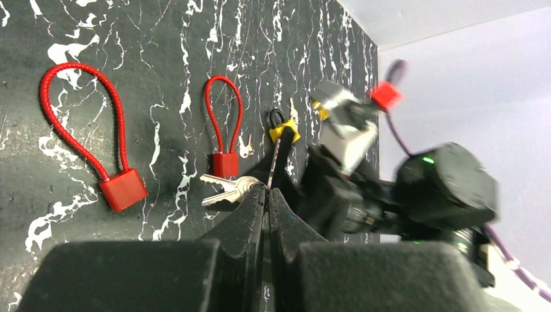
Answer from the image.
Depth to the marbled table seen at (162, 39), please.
32.2 cm
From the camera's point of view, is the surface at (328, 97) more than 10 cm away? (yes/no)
yes
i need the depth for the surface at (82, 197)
25.5 cm
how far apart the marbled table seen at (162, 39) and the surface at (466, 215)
34.9 cm
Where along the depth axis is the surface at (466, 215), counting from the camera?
22.0 cm
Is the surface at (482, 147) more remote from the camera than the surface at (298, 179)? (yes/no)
yes
